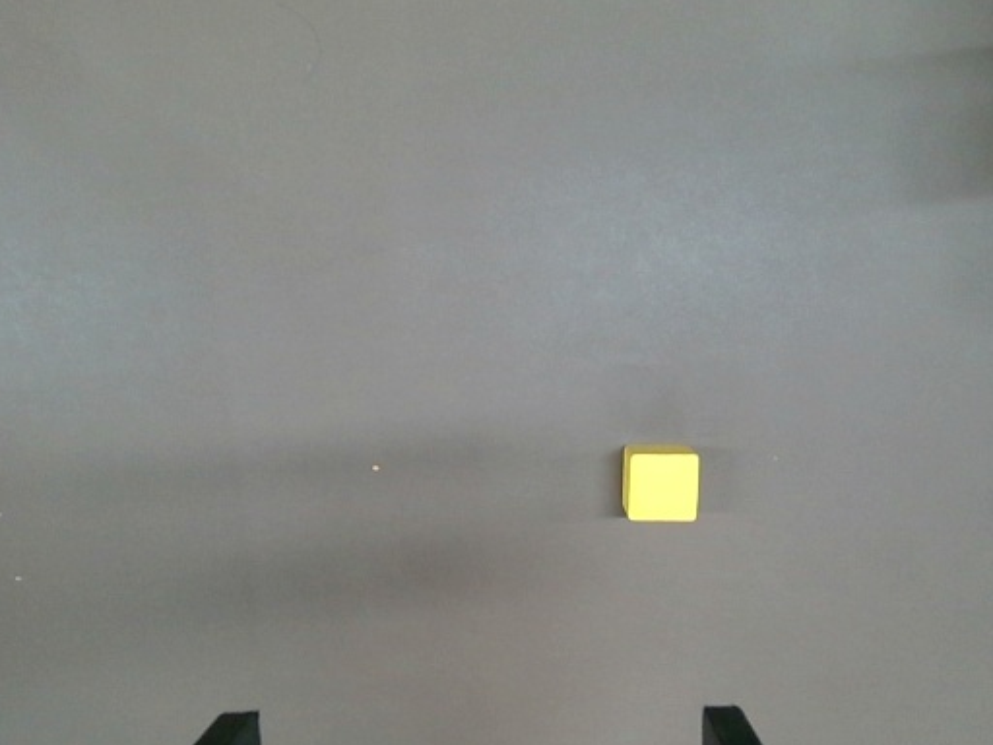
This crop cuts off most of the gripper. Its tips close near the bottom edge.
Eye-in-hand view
viewer distance to the block ... 21.5 inches.
the block L-R distance from jaws ... 4.2 inches right.
